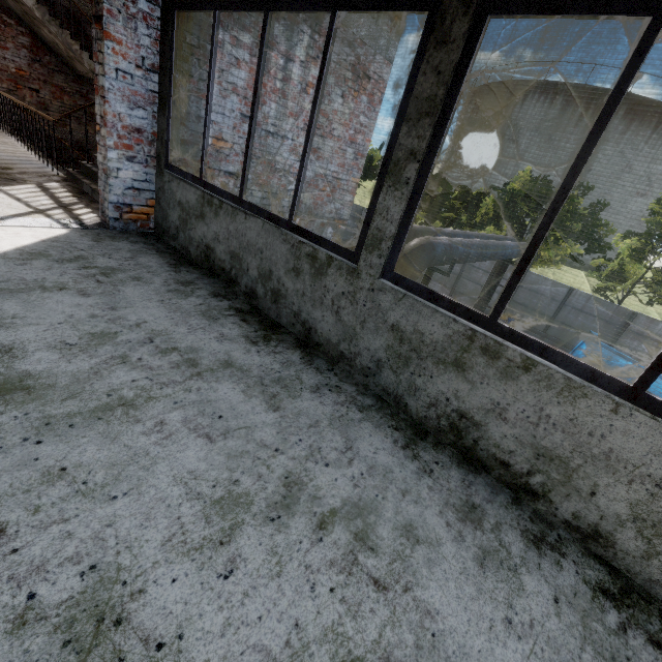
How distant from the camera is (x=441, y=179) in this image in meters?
28.0

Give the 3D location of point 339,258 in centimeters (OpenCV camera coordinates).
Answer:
(7, -57, 257)

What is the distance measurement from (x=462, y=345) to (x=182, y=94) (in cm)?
424

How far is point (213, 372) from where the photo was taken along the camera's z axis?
2223 mm

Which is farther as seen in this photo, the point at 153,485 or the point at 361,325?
the point at 361,325

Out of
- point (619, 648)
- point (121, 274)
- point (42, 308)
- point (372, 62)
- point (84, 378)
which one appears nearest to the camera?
point (619, 648)

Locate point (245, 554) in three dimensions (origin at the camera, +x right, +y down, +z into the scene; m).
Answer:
(-0.34, 0.89, 1.31)

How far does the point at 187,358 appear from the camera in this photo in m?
2.28

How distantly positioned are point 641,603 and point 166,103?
5437 millimetres

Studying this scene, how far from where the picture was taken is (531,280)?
61.9ft

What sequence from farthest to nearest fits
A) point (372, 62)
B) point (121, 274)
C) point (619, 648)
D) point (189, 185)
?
point (372, 62)
point (189, 185)
point (121, 274)
point (619, 648)

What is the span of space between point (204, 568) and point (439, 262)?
6223 millimetres

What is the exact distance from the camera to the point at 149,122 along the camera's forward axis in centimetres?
376

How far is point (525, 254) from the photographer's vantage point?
1759 mm

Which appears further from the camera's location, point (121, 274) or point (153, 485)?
point (121, 274)

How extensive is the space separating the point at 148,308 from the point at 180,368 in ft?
2.77

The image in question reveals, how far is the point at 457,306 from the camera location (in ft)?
6.69

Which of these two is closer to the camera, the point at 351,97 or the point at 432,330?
the point at 432,330

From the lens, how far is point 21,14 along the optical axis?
8750mm

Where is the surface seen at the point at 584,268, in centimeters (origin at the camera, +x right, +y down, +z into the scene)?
(5581, -1375, 7275)

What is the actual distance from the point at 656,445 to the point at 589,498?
1.44 ft

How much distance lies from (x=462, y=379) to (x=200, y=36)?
4.58 metres

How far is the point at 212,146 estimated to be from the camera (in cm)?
439
